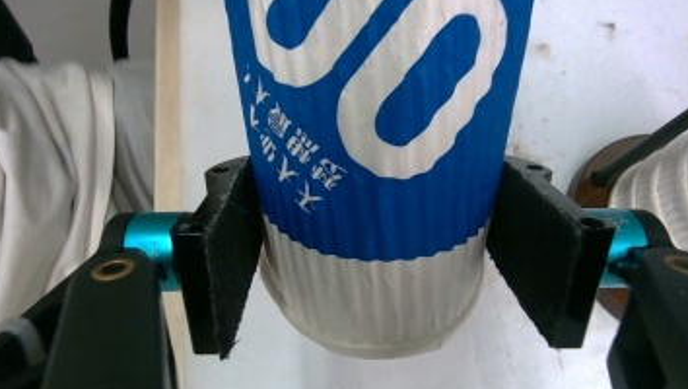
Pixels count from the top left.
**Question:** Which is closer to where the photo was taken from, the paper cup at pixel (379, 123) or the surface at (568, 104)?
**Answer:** The paper cup at pixel (379, 123)

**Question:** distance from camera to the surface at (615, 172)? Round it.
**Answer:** 20 cm

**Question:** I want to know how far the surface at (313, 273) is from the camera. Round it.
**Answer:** 10 cm

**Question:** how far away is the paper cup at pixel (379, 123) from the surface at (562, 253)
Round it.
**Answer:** 4 cm

